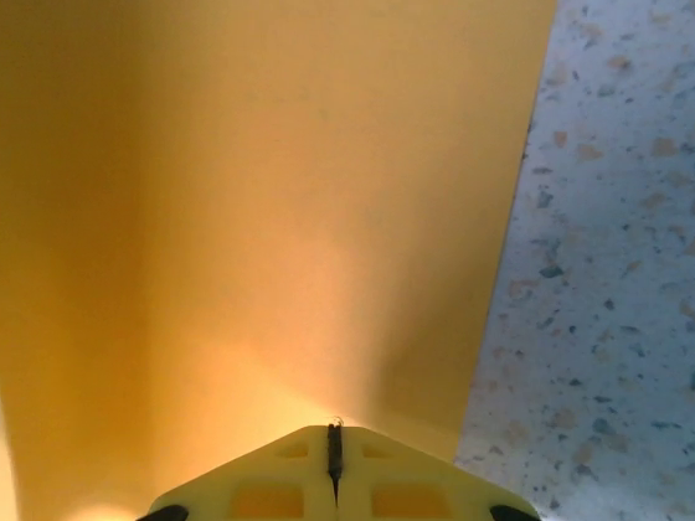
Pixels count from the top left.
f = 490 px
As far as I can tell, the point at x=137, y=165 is 11.2 centimeters from the camera.
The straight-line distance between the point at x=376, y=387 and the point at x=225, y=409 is 4.4 centimeters.
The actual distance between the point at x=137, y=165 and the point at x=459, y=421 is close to 9.0 centimeters.
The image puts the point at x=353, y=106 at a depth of 8.7 centimeters.
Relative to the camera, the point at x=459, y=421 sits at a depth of 9.3 centimeters.
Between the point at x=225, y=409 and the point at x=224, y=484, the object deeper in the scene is the point at x=225, y=409.
